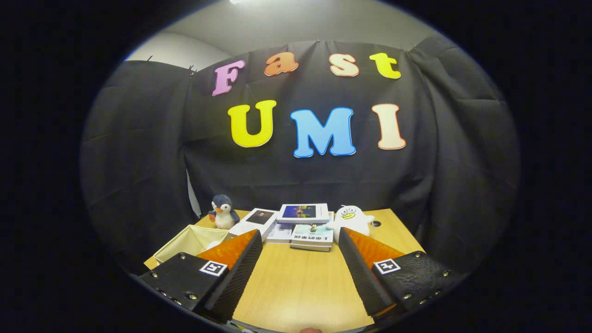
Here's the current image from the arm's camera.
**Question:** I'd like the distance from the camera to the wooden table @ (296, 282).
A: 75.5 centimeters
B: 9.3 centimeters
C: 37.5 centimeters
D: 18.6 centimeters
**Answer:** C

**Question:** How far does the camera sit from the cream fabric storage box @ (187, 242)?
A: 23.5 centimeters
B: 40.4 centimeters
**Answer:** B

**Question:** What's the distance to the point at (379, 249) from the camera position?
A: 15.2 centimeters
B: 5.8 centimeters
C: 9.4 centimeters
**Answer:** C

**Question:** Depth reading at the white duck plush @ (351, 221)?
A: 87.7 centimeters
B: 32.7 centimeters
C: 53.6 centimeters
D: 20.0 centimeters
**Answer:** C

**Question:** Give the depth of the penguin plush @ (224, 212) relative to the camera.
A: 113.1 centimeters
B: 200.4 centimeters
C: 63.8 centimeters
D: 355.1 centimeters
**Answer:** C

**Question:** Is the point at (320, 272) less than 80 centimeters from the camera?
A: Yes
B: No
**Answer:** A

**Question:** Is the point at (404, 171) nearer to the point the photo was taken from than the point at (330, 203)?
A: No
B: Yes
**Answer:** B

